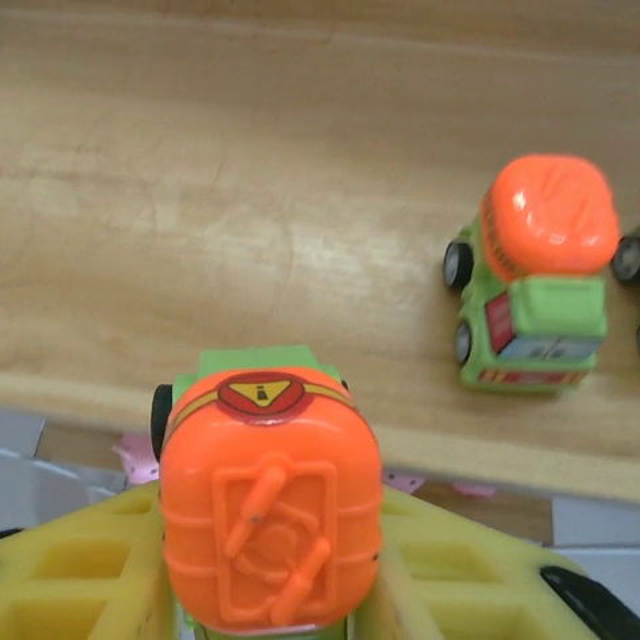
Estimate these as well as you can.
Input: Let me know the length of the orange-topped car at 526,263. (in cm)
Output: 5.5 centimetres
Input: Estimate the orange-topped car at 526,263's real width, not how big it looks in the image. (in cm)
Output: 3.8 centimetres
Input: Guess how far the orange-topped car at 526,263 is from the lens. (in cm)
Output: 11.4 centimetres
